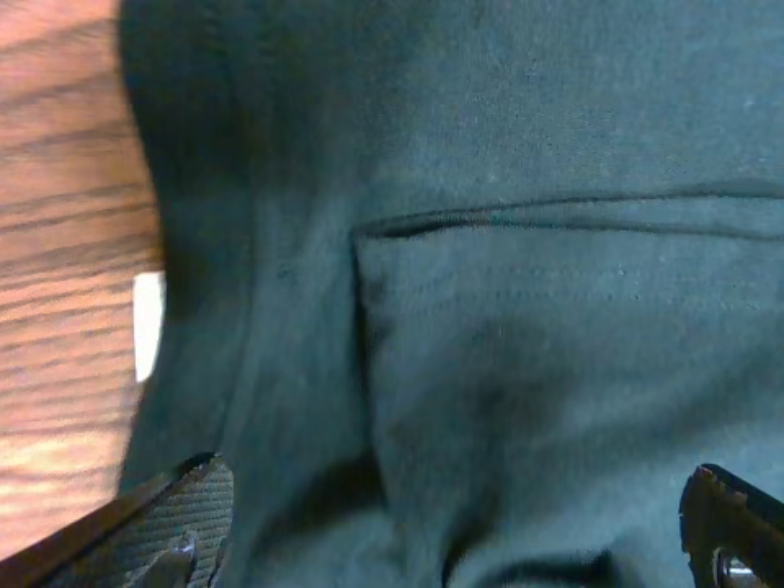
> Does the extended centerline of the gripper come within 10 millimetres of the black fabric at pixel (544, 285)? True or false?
false
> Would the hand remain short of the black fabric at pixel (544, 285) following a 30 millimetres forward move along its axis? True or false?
true
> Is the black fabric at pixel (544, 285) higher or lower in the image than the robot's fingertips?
higher
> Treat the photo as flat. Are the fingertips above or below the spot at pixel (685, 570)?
above
